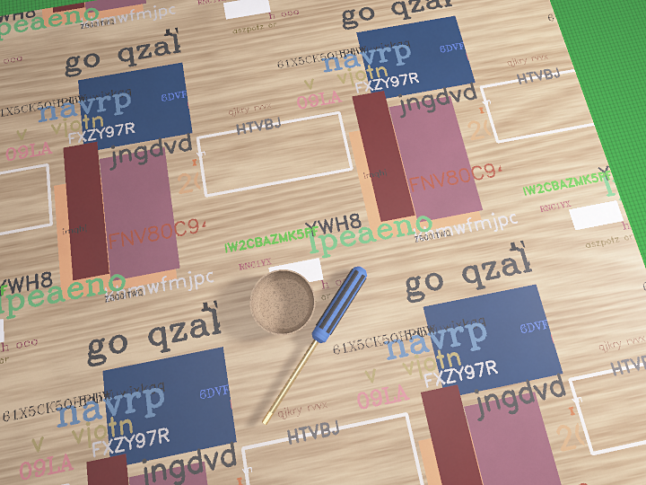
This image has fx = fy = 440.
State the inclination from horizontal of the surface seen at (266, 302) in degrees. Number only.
0
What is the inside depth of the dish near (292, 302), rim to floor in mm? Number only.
17
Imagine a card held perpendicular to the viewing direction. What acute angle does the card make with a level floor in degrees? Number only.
12
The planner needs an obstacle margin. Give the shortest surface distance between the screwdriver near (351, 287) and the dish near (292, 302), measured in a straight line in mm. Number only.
7
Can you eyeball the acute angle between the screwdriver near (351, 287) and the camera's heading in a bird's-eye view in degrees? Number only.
33
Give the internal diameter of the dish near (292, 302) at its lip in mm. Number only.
50
